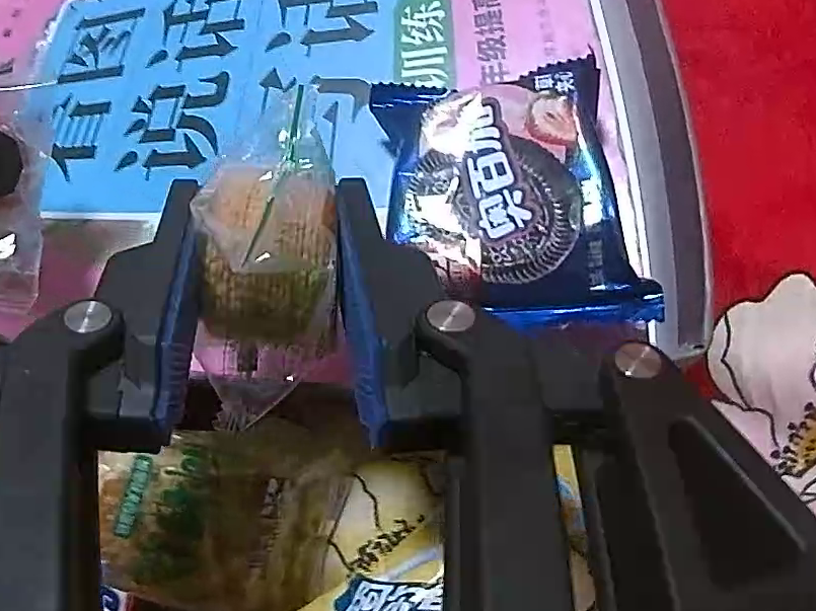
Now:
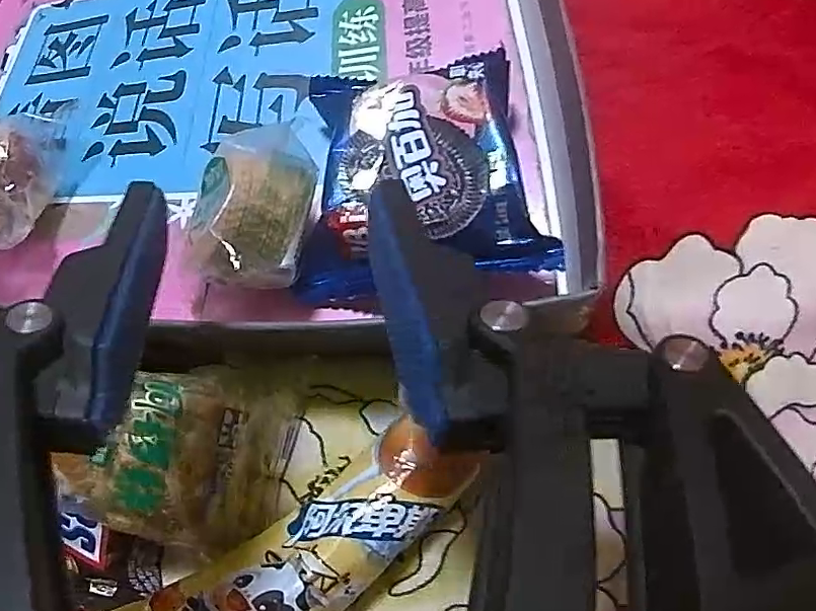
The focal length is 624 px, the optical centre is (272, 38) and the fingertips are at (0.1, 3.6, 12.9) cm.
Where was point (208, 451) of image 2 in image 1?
[247, 522]
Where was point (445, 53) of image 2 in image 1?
[522, 56]
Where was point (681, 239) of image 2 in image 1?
[784, 279]
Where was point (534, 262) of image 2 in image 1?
[627, 311]
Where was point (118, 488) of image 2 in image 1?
[143, 559]
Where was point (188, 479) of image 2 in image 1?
[222, 552]
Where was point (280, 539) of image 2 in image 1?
out of view
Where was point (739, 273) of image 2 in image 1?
out of view
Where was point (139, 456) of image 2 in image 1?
[167, 527]
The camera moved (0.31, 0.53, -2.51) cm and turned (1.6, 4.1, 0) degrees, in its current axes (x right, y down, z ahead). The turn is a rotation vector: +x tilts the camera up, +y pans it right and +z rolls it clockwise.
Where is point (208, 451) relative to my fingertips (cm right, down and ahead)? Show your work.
Match in image 1: (247, 522)
Lens distortion: too large to triangulate
Depth by eye ≈ 11.9 cm
Right of the camera ≈ -1.5 cm
Down from the camera ≈ 9.4 cm
From the fingertips = (right, down, depth) - fingertips = (-1.5, 9.4, 11.9) - (0.1, 3.6, 12.9) = (-1.6, 5.8, -1.0) cm
Between the fingers? no
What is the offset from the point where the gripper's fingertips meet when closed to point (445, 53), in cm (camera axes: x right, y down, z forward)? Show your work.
Match in image 1: (522, 56)
Lens distortion: too large to triangulate
Depth by eye ≈ 20.6 cm
Right of the camera ≈ 5.9 cm
Down from the camera ≈ 0.5 cm
From the fingertips = (right, down, depth) - fingertips = (5.9, 0.5, 20.6) - (0.1, 3.6, 12.9) = (5.8, -3.1, 7.7) cm
Between the fingers? no
